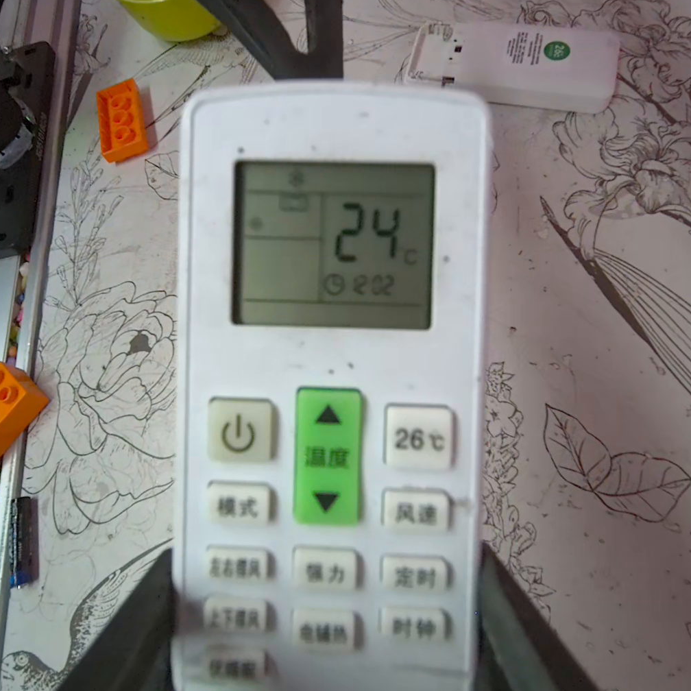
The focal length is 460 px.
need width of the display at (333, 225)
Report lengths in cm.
Approx. 3.4 centimetres
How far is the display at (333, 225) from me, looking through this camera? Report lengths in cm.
Approx. 8.0 centimetres
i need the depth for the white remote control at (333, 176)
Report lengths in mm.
Approx. 80 millimetres
